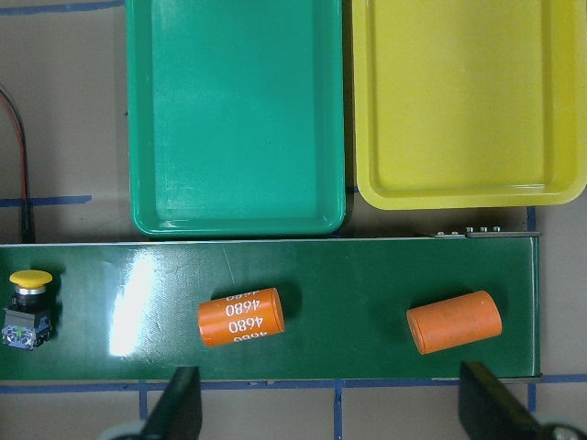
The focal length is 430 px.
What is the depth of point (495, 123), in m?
0.509
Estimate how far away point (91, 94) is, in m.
0.525
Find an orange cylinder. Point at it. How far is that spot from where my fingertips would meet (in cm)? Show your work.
Where the fingertips would meet: pixel (326, 373), depth ≈ 16.0 cm
Orange cylinder: pixel (468, 318), depth ≈ 43.2 cm
Forward = object depth − fingertip depth = 43.2 − 16.0 = 27.2 cm
Right of the fingertips ≈ 16.3 cm
Down from the fingertips ≈ 4.2 cm
Straight-line distance = √(forward² + right² + down²) = √(27.2² + 16.3² + 4.2²) = 32.0 cm
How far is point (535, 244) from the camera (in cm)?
44.9
